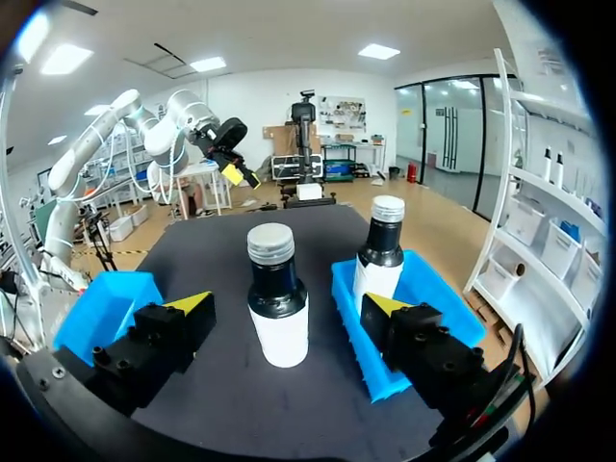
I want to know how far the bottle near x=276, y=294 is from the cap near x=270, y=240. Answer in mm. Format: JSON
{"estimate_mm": 52}
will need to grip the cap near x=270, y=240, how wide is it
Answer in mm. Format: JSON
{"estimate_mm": 38}
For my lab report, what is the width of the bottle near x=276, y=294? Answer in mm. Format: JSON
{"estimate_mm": 58}
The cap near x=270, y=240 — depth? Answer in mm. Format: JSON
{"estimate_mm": 161}
